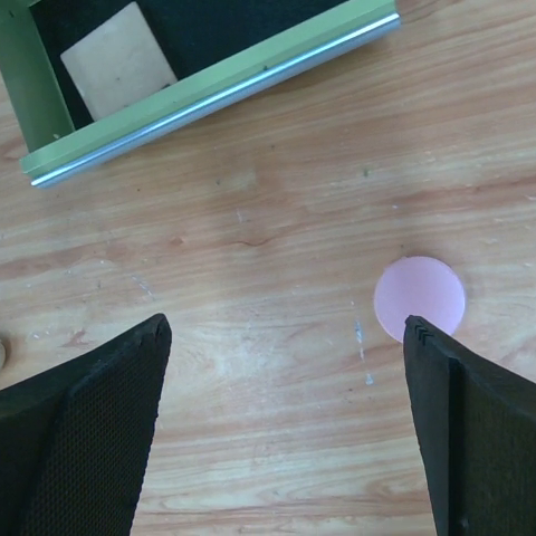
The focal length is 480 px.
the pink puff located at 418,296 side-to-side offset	Right 0.072m.
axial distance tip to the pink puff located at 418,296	0.091m.
